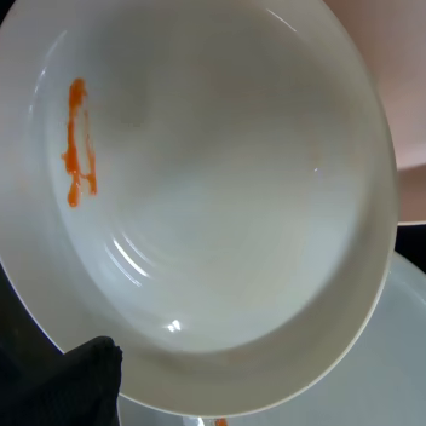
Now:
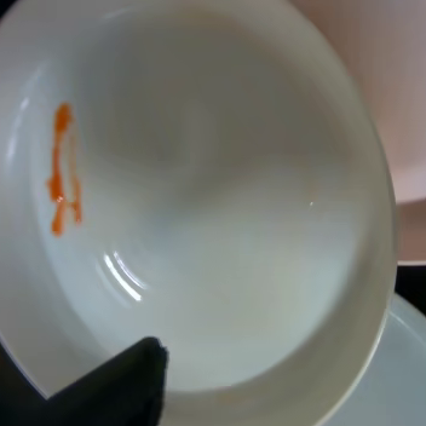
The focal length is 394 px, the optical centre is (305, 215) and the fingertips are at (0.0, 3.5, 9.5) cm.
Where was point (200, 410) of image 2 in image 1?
[207, 370]
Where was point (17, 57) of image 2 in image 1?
[33, 33]
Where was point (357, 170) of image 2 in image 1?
[362, 133]
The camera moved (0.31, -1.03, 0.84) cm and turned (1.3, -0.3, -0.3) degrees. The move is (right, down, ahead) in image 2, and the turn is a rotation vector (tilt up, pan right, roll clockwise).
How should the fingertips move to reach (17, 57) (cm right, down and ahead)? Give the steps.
In image 1: (33, 33)
Lens distortion: small
Corrected for the turn = (33, 33) rotated by (-1.3, 0.3, 0.3) degrees = (40, 43)
Shift in x = 40 − 17 = 23 px
Pixels from centre = 40 − 305 = -265 px
Depth = (focal length × move right − pixels from centre × move ahead) ÷ shift = (394 × 0.31 − (-265) × 0.84) ÷ 23 = (122.14 − (-222.6)) ÷ 23 = 344.74 ÷ 23 = 15.0 cm
Right of the camera ≈ -11.1 cm
Down from the camera ≈ -6.1 cm
From the fingertips = (right, down, depth) − fingertips = (-11.1, -6.1, 15.0) − (0.0, 3.5, 9.5) = (-11.1, -9.6, 5.5) cm
Between the fingers? no
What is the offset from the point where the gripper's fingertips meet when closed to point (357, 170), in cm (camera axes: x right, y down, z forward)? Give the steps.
In image 1: (362, 133)
Lens distortion: small
Corrected for the turn = (362, 133) rotated by (-1.3, 0.3, 0.3) degrees = (364, 143)
Shift in y = 143 − 170 = -27 px
Pixels from centre = 143 − 215 = -72 px
Depth = (focal length × move down − pixels from centre × move ahead) ÷ shift = (394 × (-1.03) − (-72) × 0.84) ÷ (-27) = (-405.82 − (-60.48)) ÷ (-27) = -345.34 ÷ (-27) = 12.8 cm
Right of the camera = (x − centre x) × depth ÷ focal length = (357 − 305) × 12.8 ÷ 394 = 1.7 cm
Down from the camera = (y − centre y) × depth ÷ focal length = (170 − 215) × 12.8 ÷ 394 = -1.5 cm
From the fingertips = (right, down, depth) − fingertips = (1.7, -1.5, 12.8) − (0.0, 3.5, 9.5) = (1.7, -5.0, 3.3) cm
Between the fingers? no
